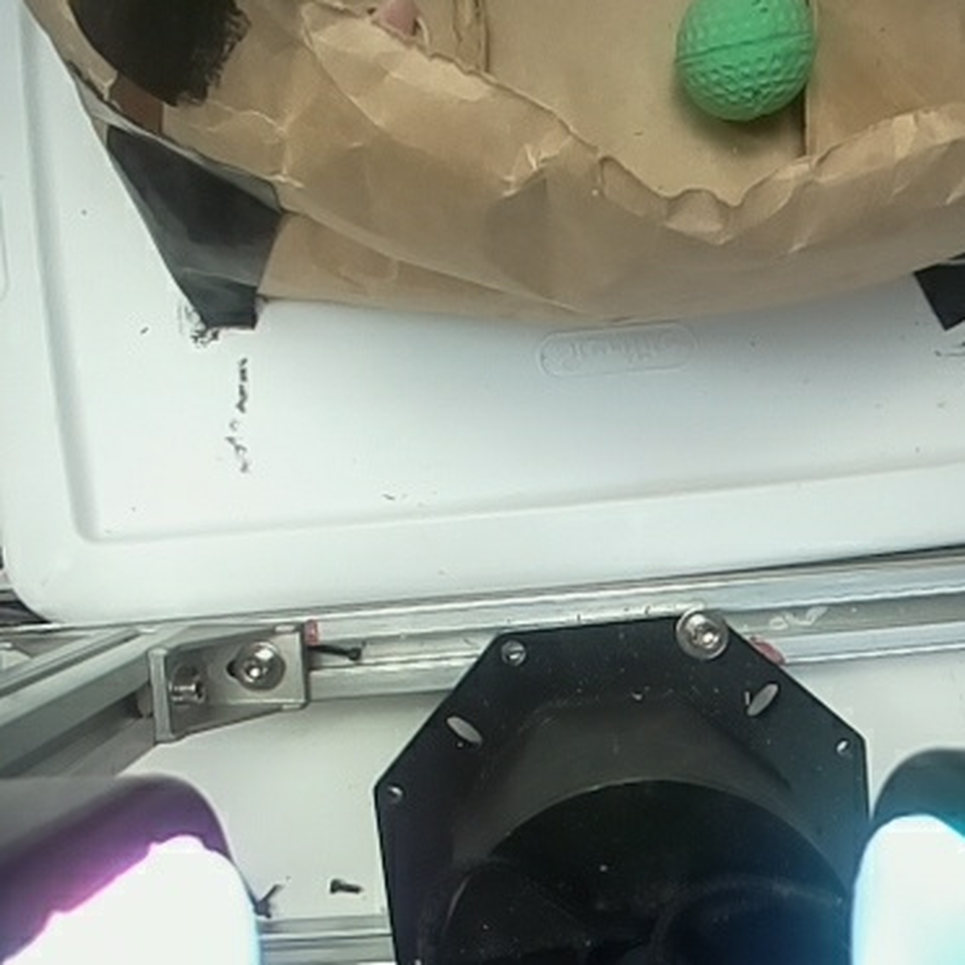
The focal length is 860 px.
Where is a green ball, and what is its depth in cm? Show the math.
Location: (750, 27)
Endpoints: (677, 48), (815, 48)
Size in pixels = 815 − 677 = 138 px
Actual size ≈ 4.1 cm
Depth = focal length × actual size / size in pixels = 860 × 4.1 / 138 = 25.6 cm
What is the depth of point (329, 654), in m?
0.308
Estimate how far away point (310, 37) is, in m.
0.146
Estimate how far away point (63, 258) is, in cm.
29.8
